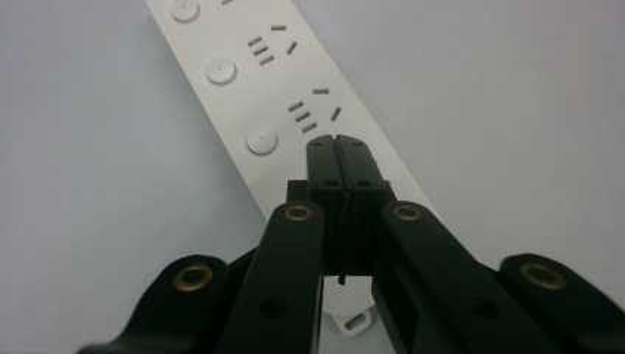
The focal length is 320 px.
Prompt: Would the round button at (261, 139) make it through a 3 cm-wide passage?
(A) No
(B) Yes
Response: (B) Yes

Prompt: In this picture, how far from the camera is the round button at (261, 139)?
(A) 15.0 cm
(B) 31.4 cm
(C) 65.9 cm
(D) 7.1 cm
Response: (A) 15.0 cm

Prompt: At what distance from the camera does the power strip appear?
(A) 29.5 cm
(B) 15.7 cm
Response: (B) 15.7 cm

